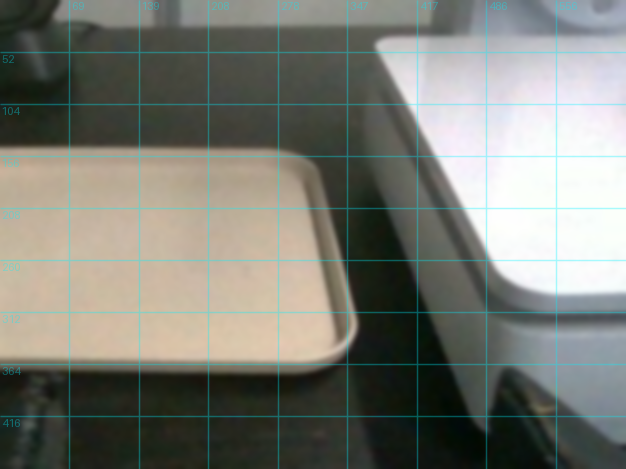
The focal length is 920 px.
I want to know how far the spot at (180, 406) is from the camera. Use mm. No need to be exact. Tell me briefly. The spot at (180, 406) sits 409 mm from the camera.
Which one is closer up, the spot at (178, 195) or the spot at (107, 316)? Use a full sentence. When the spot at (178, 195) and the spot at (107, 316) are compared by distance to the camera, the closer is the spot at (107, 316).
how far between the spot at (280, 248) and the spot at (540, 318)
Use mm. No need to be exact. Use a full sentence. The direct distance between the spot at (280, 248) and the spot at (540, 318) works out to 194 mm.
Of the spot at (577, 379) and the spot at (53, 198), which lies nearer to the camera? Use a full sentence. Comparing the spot at (577, 379) with the spot at (53, 198), the nearer to the camera is the spot at (577, 379).
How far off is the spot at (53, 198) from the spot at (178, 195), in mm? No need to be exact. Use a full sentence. The estimated distance from the spot at (53, 198) to the spot at (178, 195) is 79 mm.
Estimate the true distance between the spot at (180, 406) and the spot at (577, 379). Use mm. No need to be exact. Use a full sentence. The direct distance between the spot at (180, 406) and the spot at (577, 379) works out to 168 mm.
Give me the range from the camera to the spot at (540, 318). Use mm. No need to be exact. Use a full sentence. Seen from the camera, the spot at (540, 318) lies at a depth of 364 mm.
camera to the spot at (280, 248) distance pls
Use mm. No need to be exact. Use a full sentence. The camera is separated from the spot at (280, 248) by 525 mm.
